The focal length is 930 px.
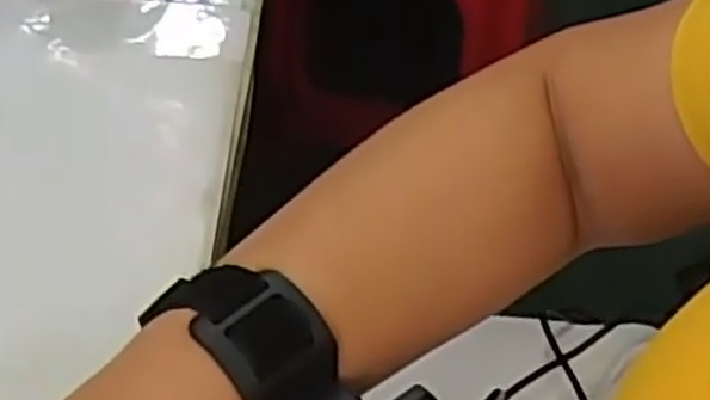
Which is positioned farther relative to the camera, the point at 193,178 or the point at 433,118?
the point at 193,178

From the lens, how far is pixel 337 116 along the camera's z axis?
1.113 meters

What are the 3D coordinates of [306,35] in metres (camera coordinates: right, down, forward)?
(-0.053, -0.177, 0.996)

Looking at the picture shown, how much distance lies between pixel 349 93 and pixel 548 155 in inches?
30.43

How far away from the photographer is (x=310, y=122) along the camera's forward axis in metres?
1.107

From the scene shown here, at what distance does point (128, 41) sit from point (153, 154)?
2.44 inches

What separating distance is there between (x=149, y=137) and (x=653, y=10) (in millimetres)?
206

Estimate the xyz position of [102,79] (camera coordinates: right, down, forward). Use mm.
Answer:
(-114, -54, 408)

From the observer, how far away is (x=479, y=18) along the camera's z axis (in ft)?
3.495

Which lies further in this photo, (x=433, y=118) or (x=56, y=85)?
(x=56, y=85)

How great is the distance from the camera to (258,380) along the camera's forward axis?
0.269 metres

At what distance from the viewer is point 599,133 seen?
325 millimetres

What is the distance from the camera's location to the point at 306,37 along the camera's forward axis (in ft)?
3.278

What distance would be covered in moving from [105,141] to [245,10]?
0.095 m

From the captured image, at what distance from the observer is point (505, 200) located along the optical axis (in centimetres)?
33.1

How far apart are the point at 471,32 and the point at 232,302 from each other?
2.781 ft

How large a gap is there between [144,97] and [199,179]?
50 millimetres

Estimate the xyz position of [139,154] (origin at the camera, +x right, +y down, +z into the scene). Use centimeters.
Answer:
(-9.3, -1.9, 39.3)

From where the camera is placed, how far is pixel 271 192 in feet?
3.714

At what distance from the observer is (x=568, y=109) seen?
0.328 meters
